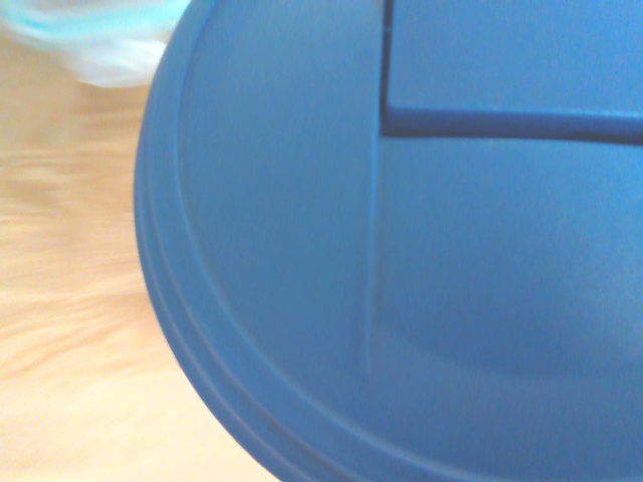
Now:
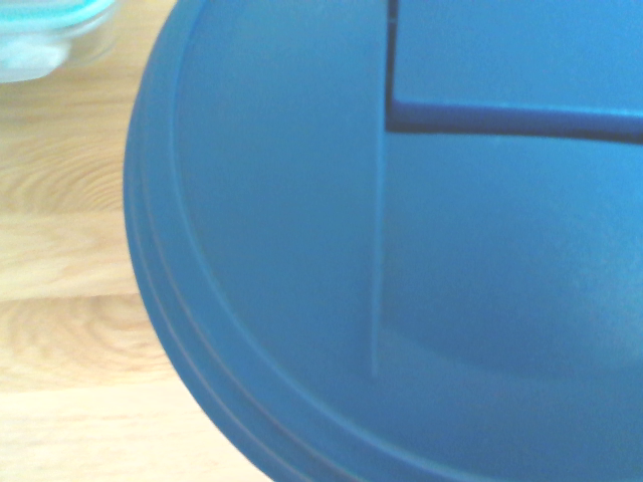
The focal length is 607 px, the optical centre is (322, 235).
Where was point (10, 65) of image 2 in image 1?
[141, 69]
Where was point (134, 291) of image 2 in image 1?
hidden
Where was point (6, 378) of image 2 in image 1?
[158, 364]
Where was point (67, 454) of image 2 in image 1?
[220, 435]
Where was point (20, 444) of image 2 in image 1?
[176, 426]
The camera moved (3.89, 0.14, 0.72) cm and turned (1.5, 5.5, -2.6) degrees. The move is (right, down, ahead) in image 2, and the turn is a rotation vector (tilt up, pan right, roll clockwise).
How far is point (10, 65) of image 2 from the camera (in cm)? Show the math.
Same point in image 1: (141, 69)
Lens distortion: small
Without the rotation = (141, 69) rotated by (-1.5, -5.5, 2.6) degrees = (85, 71)
Disparity in x = 85 - 10 = 75 px
Pixels from centre = 85 - 322 = -237 px
Depth = (focal length * move right - pixels from centre * move ahead) / disparity = (607 * 3.89 - (-237) * 0.72) / 75 = (2361.23 - (-170.64)) / 75 = 2531.87 / 75 = 33.8 cm
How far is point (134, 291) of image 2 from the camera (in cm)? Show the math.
Same point in image 1: hidden, so can't triangulate
Estimated depth: about 34.8 cm
